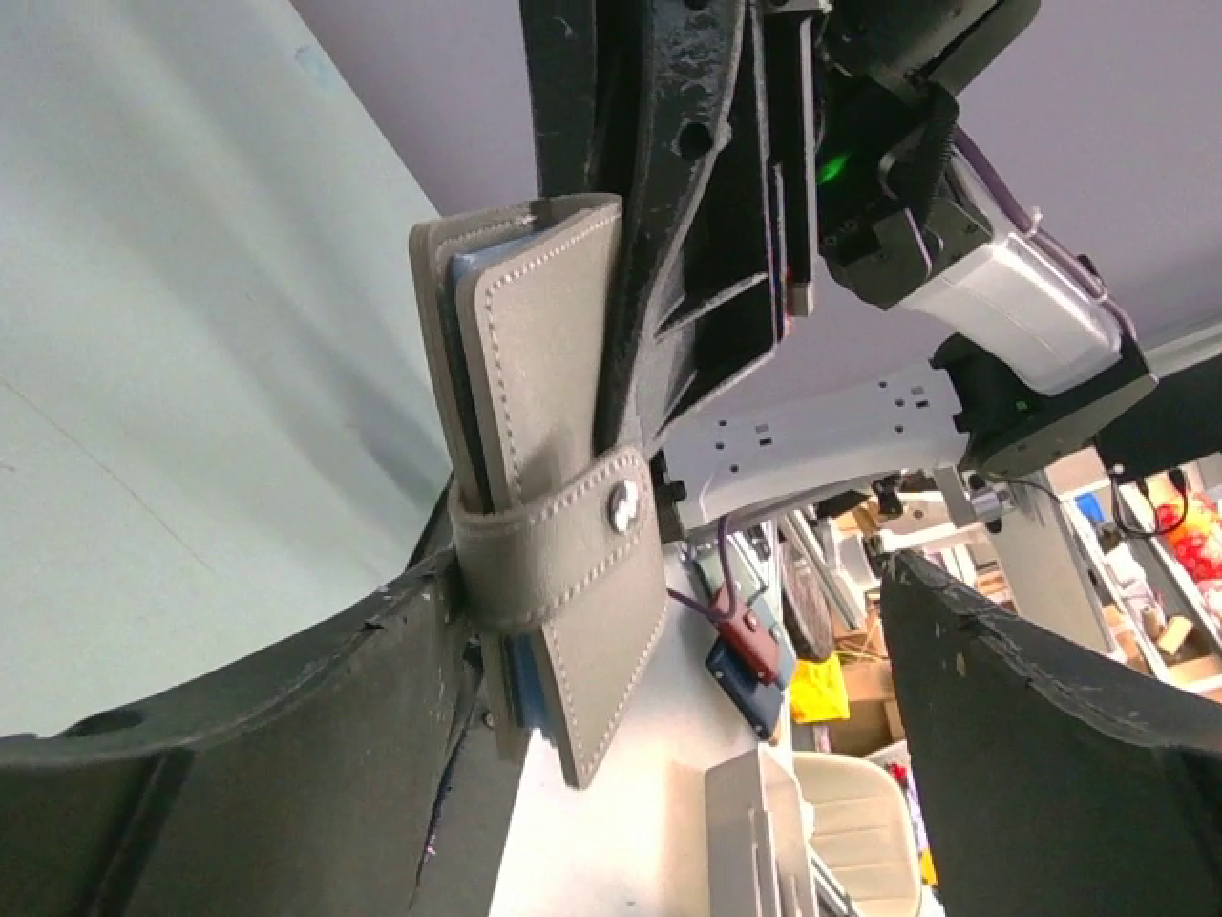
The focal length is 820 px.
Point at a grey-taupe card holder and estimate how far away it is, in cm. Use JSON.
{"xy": [554, 524], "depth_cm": 13.7}
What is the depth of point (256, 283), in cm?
48.3
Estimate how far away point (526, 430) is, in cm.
13.8
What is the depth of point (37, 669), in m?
0.300
